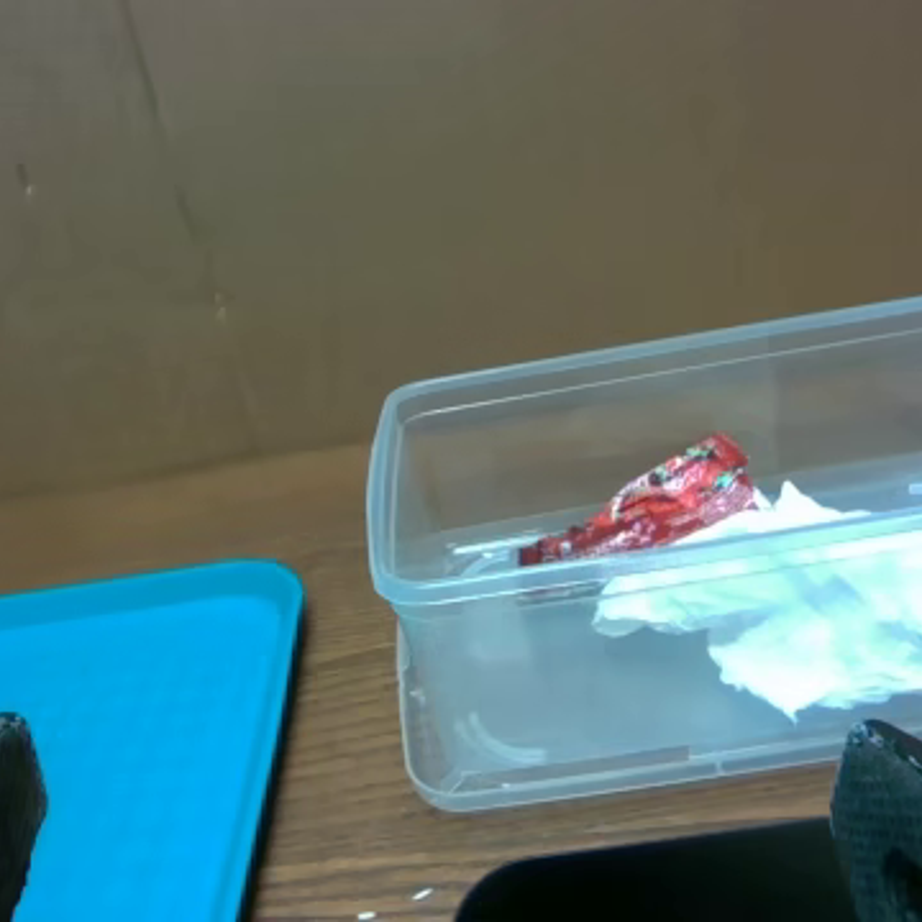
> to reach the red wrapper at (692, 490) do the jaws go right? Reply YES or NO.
YES
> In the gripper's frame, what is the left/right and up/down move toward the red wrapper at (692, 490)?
right 5.0 inches / down 4.5 inches
